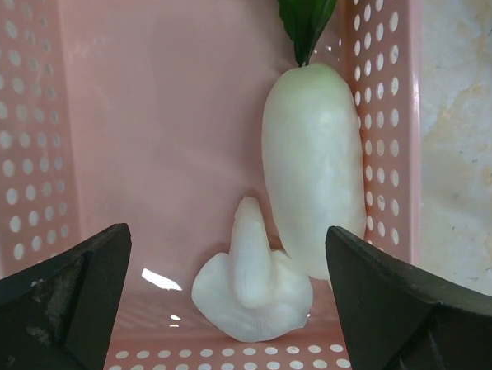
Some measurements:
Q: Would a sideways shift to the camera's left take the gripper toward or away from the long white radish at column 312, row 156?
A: away from
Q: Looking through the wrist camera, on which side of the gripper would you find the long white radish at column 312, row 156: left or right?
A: right
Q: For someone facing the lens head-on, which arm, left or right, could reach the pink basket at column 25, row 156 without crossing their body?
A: right
